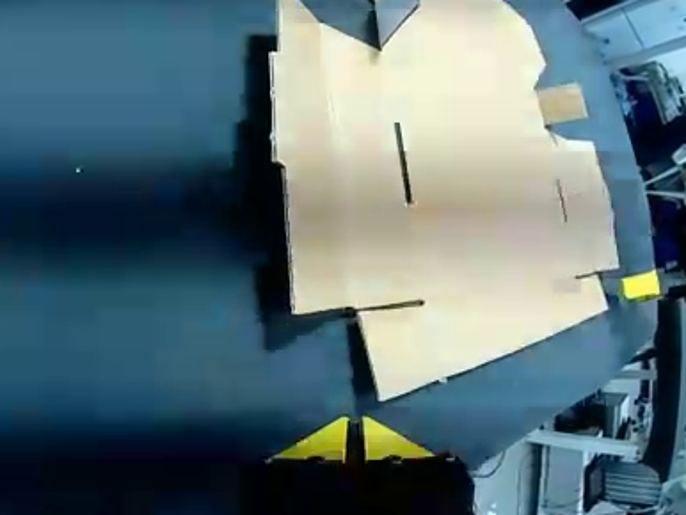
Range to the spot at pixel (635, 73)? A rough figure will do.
around 3003 mm
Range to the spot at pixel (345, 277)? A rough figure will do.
around 143 mm
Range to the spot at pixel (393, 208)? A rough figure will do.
around 167 mm
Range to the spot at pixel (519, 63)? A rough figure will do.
around 288 mm
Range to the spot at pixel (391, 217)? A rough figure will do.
around 166 mm
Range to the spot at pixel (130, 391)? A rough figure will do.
around 99 mm
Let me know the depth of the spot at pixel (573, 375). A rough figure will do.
around 258 mm
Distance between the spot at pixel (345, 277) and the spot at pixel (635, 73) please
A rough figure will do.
around 4963 mm
